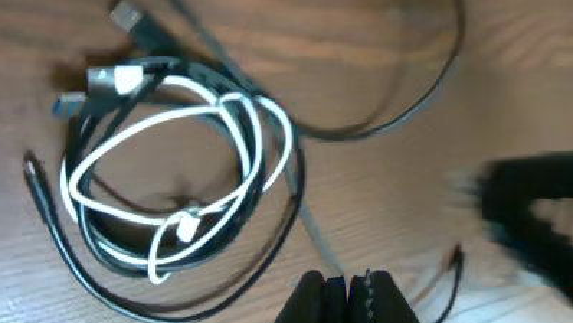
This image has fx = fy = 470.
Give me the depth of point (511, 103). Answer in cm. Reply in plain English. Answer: From the lens, point (511, 103) is about 47.5 cm away.
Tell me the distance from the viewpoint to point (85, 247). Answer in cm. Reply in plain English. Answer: The distance from the camera to point (85, 247) comes out to 26.2 cm.
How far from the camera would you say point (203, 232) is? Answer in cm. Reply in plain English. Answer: The estimated depth of point (203, 232) from the camera is 29.4 cm.
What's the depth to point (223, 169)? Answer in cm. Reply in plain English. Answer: Point (223, 169) sits 30.2 cm from the camera.
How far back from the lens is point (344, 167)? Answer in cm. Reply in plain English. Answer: Point (344, 167) is at a depth of 35.4 cm.
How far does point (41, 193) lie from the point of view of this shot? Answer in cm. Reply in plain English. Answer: The image puts point (41, 193) at a depth of 24.8 cm.
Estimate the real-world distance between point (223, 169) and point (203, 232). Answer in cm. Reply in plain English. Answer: Point (223, 169) and point (203, 232) are 4.0 cm apart.
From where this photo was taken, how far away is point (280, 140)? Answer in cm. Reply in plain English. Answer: The depth of point (280, 140) is 32.2 cm.
